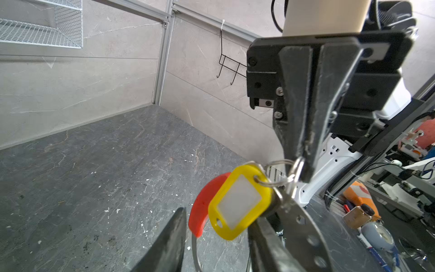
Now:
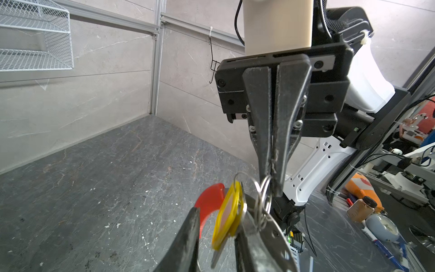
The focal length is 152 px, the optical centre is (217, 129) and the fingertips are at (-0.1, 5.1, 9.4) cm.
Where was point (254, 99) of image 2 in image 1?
[291, 78]
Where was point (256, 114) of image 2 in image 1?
[291, 94]
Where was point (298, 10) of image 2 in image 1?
out of view
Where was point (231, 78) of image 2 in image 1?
[265, 56]
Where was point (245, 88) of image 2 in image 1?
[280, 66]
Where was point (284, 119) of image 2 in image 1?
[324, 101]
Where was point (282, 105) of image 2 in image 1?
[324, 87]
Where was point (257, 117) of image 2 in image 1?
[292, 97]
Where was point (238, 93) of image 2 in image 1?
[269, 76]
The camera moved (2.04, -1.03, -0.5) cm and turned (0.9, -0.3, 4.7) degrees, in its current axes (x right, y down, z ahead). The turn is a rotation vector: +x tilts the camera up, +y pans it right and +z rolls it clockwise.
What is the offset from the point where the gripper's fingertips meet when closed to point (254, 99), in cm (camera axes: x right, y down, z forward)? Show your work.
Same point in image 1: (291, 78)
Lens distortion: small
With the camera's turn undone = (291, 78) rotated by (-0.9, 0.3, -4.7) degrees = (287, 75)
Parallax in x = 287 - 254 = 33 px
Pixels from centre = 287 - 217 = 70 px
Depth = (focal length · move right - pixels from centre · move ahead) / parallax = (152 · 2.04 - 70 · (-0.5)) / 33 = (310.08 - (-35)) / 33 = 345.08 / 33 = 10.5 cm
Right of the camera ≈ 2.6 cm
Down from the camera ≈ -1.9 cm
Offset = (right, down, depth) - fingertips = (2.6, -1.9, 10.5) - (-0.1, 5.1, 9.4) = (2.7, -7.0, 1.1) cm
Would the fingertips close on that exact spot? no
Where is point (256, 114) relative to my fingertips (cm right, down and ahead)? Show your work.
Same point in image 1: (291, 94)
Lens distortion: small
With the camera's turn undone = (291, 94) rotated by (-0.9, 0.3, -4.7) degrees = (289, 90)
Parallax in x = 289 - 256 = 33 px
Pixels from centre = 289 - 217 = 72 px
Depth = (focal length · move right - pixels from centre · move ahead) / parallax = (152 · 2.04 - 72 · (-0.5)) / 33 = (310.08 - (-36)) / 33 = 346.08 / 33 = 10.5 cm
Right of the camera = (x - centre x) · depth / focal length = (256 - 217) · 10.5 / 152 = 2.7 cm
Down from the camera = (y - centre y) · depth / focal length = (114 - 129) · 10.5 / 152 = -1.0 cm
Offset = (right, down, depth) - fingertips = (2.7, -1.0, 10.5) - (-0.1, 5.1, 9.4) = (2.8, -6.1, 1.1) cm
Would the fingertips close on that exact spot? no
